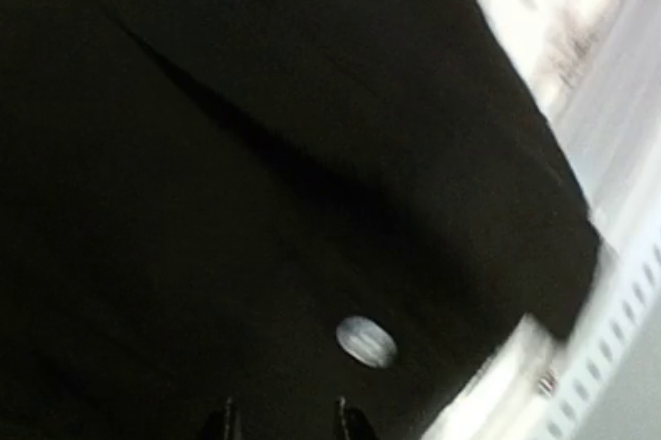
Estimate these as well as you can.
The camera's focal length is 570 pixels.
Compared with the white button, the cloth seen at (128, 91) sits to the left in the photo.
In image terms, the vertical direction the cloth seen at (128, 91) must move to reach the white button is down.
